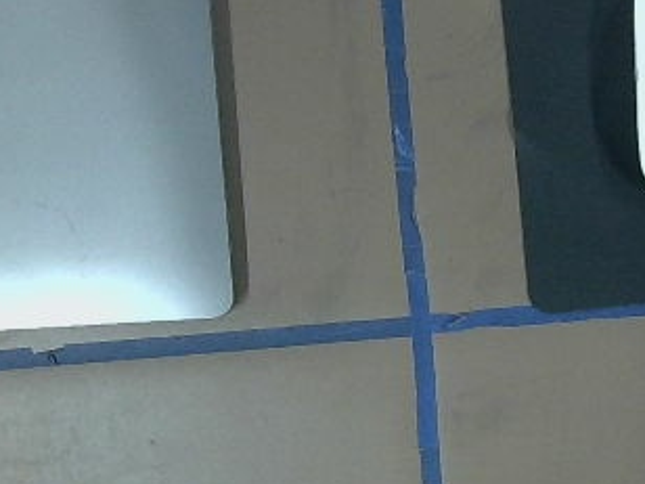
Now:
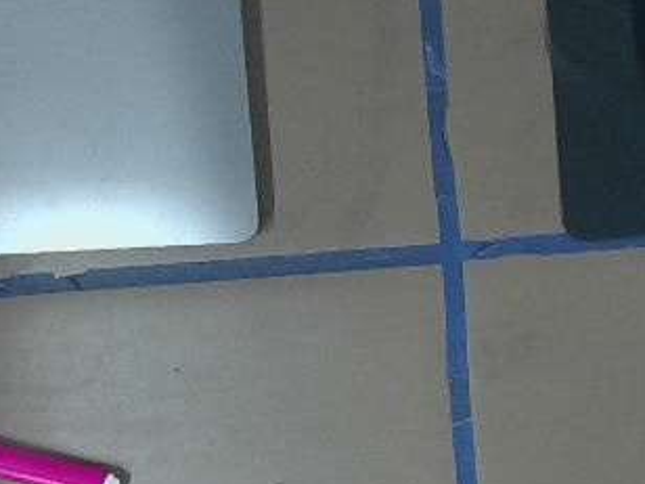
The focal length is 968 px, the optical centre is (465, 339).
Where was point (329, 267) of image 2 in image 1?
[302, 340]
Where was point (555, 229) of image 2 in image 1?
[521, 302]
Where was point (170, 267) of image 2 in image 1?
[147, 341]
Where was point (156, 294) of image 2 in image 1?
[132, 368]
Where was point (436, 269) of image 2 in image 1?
[406, 341]
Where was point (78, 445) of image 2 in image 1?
out of view
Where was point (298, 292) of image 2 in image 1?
[271, 365]
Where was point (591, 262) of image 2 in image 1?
[556, 334]
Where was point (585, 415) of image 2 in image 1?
[552, 482]
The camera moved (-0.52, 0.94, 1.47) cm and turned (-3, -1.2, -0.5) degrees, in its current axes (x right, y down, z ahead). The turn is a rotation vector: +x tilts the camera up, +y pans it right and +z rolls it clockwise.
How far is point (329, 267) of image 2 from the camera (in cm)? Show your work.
In image 1: (302, 340)
Lens distortion: small
Corrected for the turn = (302, 340) rotated by (3, 1.2, 0.5) degrees = (323, 288)
Disparity in y = 288 - 267 = 21 px
Pixels from centre = 288 - 339 = -51 px
Depth = (focal length · move down - pixels from centre · move ahead) / disparity = (968 · 0.94 - (-51) · 1.47) / 21 = (909.92 - (-74.97)) / 21 = 984.89 / 21 = 46.9 cm
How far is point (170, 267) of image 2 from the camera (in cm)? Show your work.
In image 1: (147, 341)
Lens distortion: small
Corrected for the turn = (147, 341) rotated by (3, 1.2, 0.5) degrees = (169, 288)
Disparity in y = 288 - 267 = 21 px
Pixels from centre = 288 - 339 = -51 px
Depth = (focal length · move down - pixels from centre · move ahead) / disparity = (968 · 0.94 - (-51) · 1.47) / 21 = (909.92 - (-74.97)) / 21 = 984.89 / 21 = 46.9 cm
